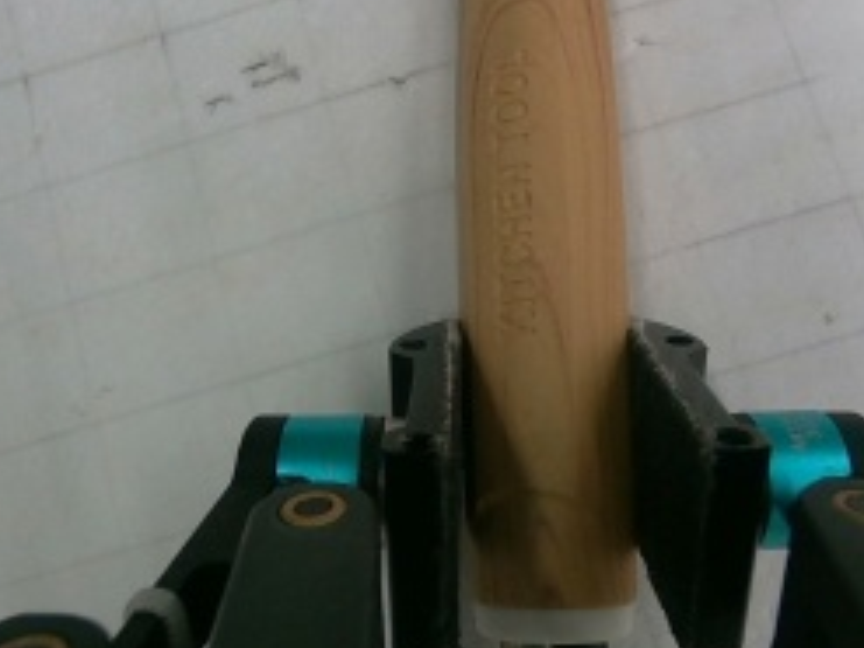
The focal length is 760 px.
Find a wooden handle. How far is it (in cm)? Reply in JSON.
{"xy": [536, 120], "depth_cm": 8.7}
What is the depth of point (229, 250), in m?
0.117
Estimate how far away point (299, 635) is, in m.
0.053
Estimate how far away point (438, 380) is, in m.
0.078
